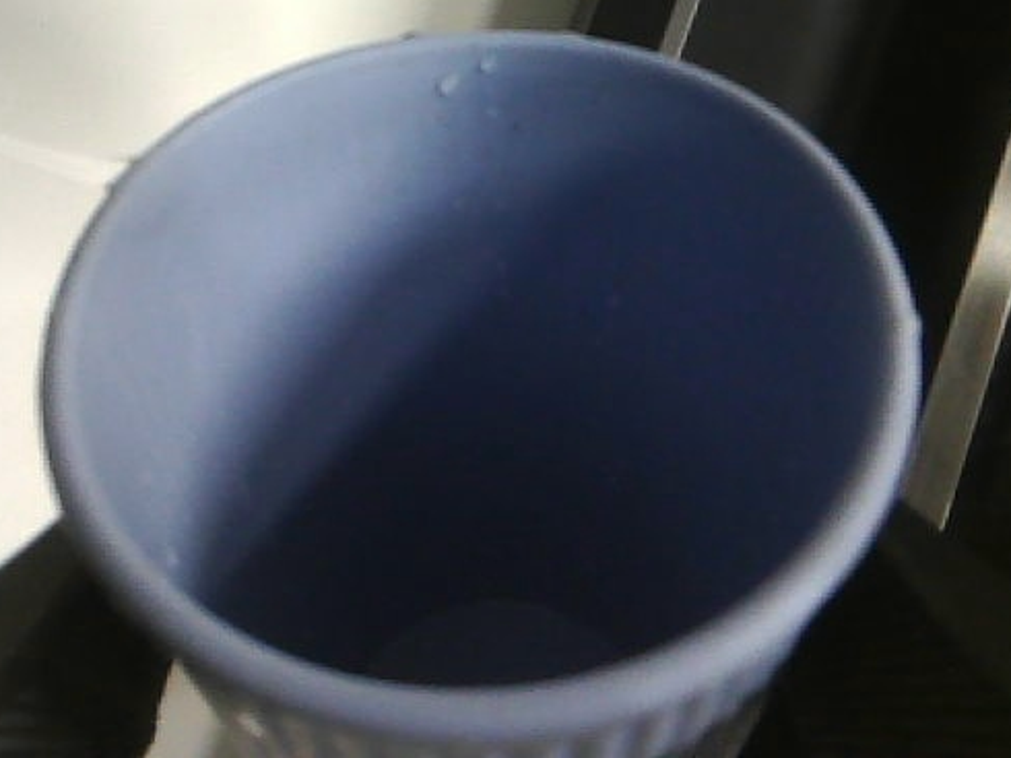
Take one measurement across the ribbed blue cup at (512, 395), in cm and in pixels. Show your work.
Physical span ≈ 7.1 cm
Edge pixels: (42, 395), (917, 395)
Span in pixels = 917 - 42 = 875 px
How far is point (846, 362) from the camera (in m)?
0.092
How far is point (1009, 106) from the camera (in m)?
0.299
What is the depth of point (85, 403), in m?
0.083
